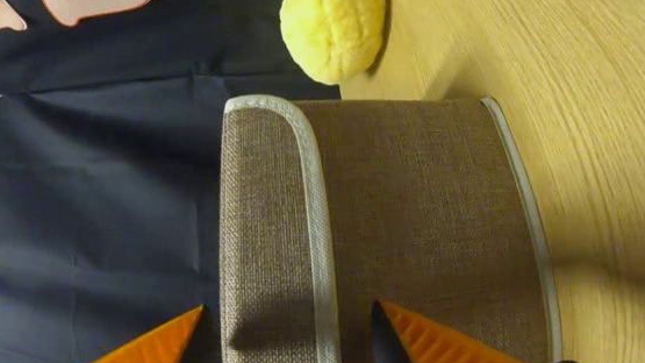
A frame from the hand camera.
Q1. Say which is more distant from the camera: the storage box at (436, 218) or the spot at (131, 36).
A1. the spot at (131, 36)

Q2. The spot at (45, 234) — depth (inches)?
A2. 35.4 inches

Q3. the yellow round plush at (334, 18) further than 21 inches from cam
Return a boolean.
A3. false

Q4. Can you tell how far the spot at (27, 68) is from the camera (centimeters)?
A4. 90.3 centimeters

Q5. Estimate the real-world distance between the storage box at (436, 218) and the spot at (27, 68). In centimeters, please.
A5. 129.6 centimeters

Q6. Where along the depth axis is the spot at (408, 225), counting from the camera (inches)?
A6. 7.7 inches

